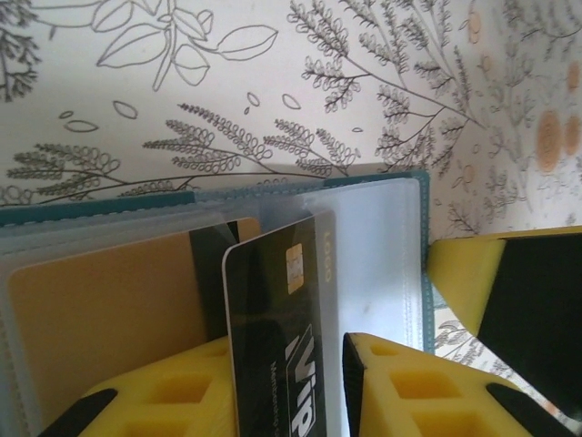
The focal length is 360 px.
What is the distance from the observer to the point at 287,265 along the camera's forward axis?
0.09 meters

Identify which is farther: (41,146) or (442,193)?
(442,193)

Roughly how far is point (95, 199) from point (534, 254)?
4.91 inches

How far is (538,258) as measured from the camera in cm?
10.8

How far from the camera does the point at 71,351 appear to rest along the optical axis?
7.2 cm

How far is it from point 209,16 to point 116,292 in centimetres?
7.2

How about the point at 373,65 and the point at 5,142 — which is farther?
the point at 373,65

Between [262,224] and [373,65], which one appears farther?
[373,65]

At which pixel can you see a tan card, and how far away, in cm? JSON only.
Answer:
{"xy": [101, 319], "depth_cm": 7.5}

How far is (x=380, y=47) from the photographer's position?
0.423 ft

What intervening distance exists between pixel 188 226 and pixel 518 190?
19.8 centimetres

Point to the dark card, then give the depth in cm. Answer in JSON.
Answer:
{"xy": [273, 337], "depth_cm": 7.9}

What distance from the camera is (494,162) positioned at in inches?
7.33

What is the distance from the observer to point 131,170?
0.278ft

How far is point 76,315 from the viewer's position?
0.237ft

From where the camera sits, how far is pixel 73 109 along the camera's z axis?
7.7 centimetres

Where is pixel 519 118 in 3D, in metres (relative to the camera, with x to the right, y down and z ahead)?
(0.127, -0.057, 0.198)

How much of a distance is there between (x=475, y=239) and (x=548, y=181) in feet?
0.49

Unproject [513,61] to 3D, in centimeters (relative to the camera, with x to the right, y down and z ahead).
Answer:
(11.7, -8.4, 18.8)
